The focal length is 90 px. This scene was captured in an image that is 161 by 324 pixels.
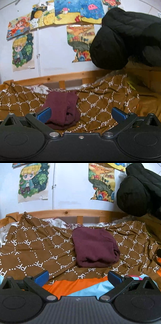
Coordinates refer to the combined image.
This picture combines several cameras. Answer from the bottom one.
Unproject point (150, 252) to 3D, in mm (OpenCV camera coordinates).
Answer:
(374, 40, 390)

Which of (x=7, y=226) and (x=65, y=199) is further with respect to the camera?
(x=65, y=199)

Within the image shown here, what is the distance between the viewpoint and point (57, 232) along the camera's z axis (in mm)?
538

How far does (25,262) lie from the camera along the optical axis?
274 millimetres

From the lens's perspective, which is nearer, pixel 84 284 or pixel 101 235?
pixel 84 284

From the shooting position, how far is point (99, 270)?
34.5 cm

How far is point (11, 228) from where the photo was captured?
372 millimetres

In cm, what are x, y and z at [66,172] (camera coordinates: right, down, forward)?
(-11.0, -56.8, 57.1)

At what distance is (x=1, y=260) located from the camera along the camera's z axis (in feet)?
0.684

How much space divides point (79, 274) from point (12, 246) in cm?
28.0

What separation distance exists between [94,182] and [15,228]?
688mm

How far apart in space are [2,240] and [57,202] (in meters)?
0.496

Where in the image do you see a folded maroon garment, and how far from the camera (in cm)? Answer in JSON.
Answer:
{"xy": [94, 248], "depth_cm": 37.8}

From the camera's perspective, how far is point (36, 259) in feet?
1.044

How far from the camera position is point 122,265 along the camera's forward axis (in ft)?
1.219

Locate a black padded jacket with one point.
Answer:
(146, 189)

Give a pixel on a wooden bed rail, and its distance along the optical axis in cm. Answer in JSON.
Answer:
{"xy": [72, 212], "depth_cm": 66.1}

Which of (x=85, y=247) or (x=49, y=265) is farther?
(x=85, y=247)

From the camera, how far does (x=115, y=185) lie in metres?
0.696

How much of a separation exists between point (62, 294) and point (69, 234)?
38.9 centimetres
